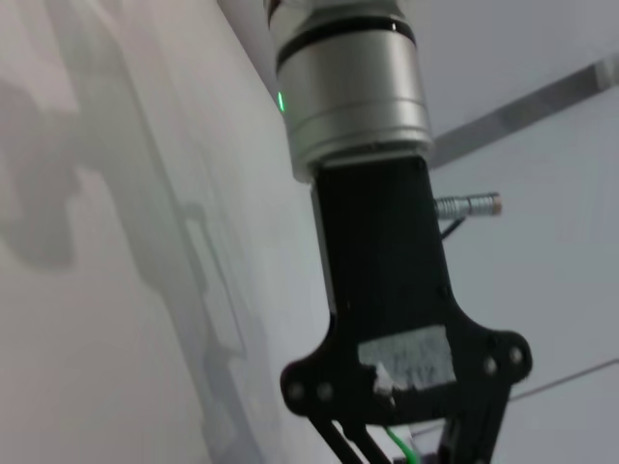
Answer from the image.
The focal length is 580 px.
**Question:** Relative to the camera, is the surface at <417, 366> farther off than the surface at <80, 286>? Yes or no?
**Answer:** yes

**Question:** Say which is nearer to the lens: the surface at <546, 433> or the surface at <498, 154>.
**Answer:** the surface at <546, 433>

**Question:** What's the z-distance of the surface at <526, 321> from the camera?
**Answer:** roughly 31.0 in

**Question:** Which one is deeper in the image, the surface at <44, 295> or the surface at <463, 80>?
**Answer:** the surface at <463, 80>

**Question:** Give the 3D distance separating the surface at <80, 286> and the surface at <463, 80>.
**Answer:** roughly 29.2 in

